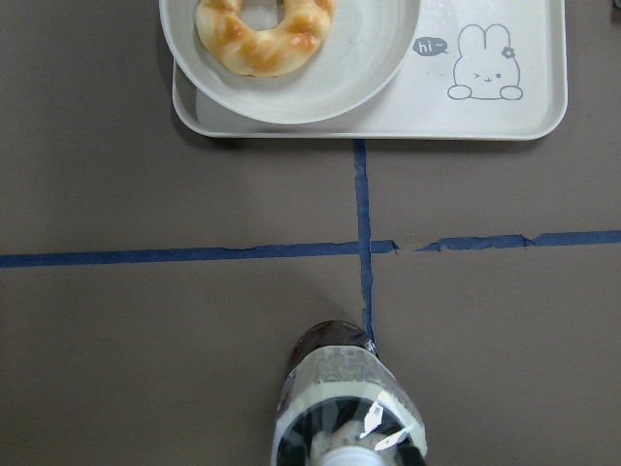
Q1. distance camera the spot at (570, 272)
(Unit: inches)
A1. It's 13.9 inches away.

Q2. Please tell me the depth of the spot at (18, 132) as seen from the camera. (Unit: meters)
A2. Around 0.367 meters.

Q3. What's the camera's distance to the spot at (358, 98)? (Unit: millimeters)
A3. Estimated at 339 millimeters.

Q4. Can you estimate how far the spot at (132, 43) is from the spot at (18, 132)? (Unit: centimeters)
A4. They're about 11.8 centimeters apart.

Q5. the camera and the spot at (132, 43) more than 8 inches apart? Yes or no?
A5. yes

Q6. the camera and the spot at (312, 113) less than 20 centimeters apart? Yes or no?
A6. no

